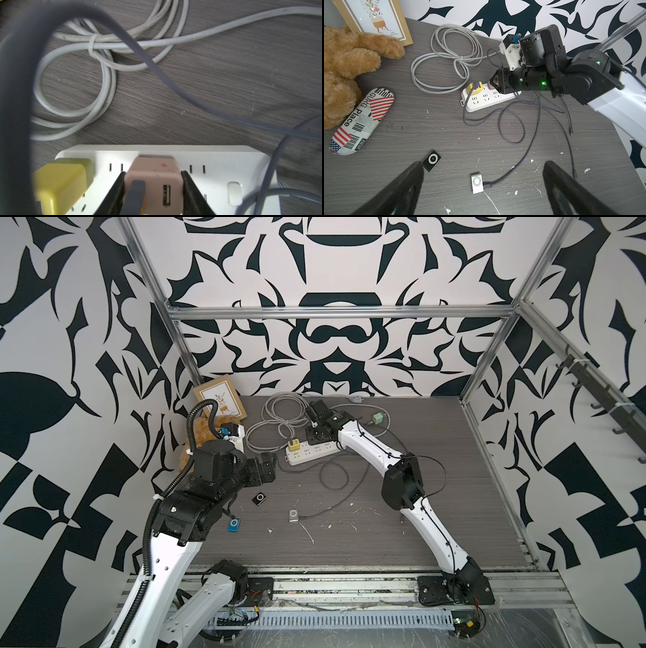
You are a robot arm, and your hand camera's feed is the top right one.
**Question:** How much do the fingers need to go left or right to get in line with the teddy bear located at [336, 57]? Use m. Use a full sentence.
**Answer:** The side offset from the fingertips to the teddy bear located at [336, 57] works out to 0.321 meters to the left.

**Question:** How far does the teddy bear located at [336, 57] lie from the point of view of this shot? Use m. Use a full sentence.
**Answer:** The teddy bear located at [336, 57] appears at a camera distance of 0.278 meters.

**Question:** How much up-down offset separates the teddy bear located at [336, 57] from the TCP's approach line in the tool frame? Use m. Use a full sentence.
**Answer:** From the hand camera's perspective, the teddy bear located at [336, 57] is offset from the gripper centerline by 0.037 meters up.

